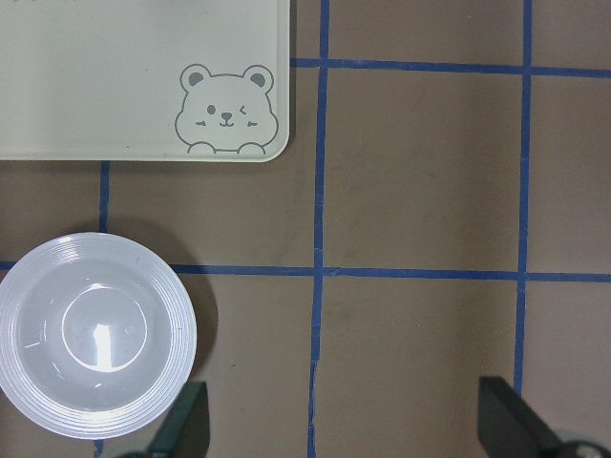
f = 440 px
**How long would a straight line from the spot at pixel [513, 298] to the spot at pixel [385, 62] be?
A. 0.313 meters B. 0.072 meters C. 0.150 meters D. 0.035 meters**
A

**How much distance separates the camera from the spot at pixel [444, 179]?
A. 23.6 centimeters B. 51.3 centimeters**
B

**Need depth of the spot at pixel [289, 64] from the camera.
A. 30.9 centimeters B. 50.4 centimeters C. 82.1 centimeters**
B

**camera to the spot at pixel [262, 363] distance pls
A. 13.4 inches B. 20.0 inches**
B

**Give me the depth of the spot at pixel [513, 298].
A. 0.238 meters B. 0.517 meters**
B

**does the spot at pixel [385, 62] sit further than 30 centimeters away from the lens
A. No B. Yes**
B

